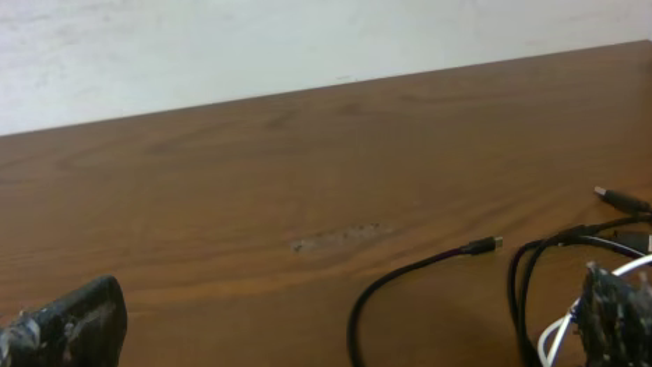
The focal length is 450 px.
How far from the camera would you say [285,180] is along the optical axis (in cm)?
44.4

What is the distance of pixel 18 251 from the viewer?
399mm

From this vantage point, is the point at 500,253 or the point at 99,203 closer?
the point at 500,253

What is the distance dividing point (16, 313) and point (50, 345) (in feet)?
1.078

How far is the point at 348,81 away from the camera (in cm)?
61.4

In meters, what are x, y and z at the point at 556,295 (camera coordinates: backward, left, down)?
(-0.296, -0.152, 0.074)

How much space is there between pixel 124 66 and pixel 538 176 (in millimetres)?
488

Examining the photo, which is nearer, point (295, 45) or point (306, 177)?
point (306, 177)

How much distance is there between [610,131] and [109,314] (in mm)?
499

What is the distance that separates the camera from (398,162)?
0.448 metres

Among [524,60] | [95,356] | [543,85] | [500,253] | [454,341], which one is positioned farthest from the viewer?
[524,60]

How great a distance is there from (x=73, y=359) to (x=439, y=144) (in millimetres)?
424

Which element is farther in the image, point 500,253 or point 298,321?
point 500,253

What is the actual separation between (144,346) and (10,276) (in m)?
0.157

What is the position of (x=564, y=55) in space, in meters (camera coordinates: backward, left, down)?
(-0.634, -0.347, -0.187)

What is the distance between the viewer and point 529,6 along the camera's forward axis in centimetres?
58.9

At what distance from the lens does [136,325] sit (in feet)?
1.042

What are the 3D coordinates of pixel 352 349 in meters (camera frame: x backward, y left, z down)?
(-0.282, -0.017, 0.101)

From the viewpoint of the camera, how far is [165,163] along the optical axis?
1.626 ft

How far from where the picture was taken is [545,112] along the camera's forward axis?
500 millimetres

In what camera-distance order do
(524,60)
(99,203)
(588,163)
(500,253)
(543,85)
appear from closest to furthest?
(500,253) < (588,163) < (99,203) < (543,85) < (524,60)

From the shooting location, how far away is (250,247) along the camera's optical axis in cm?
37.0

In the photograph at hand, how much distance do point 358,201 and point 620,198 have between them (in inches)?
8.46
